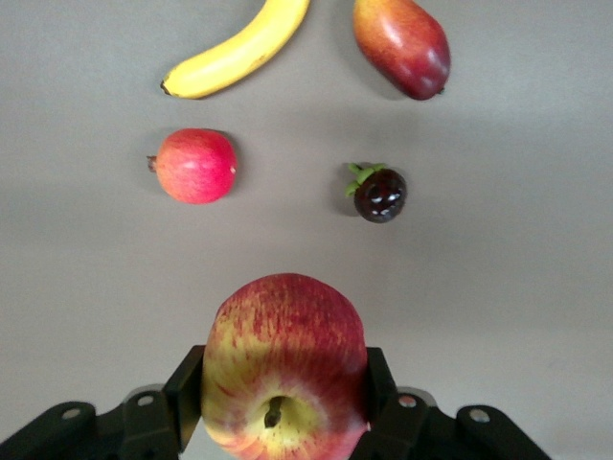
Prompt: Sweeping across the picture rightward, which of the small dark fruit at (377,189) or the banana at (226,62) gets touched last?
A. the banana B. the small dark fruit
Response: B

Prompt: With one ping from a sonar on the camera, would it pick up the echo off the apple at (283,398) before the one off the banana at (226,62)?
A. no B. yes
Response: B

Prompt: Suppose the small dark fruit at (377,189) is rotated so it points at the apple at (283,398). Does it then point right or left in the camera's view?
A. left B. right
Response: A

Prompt: Suppose someone insists the small dark fruit at (377,189) is not closer to the camera than the apple at (283,398). Are they wrong or right?
A. right B. wrong
Response: A

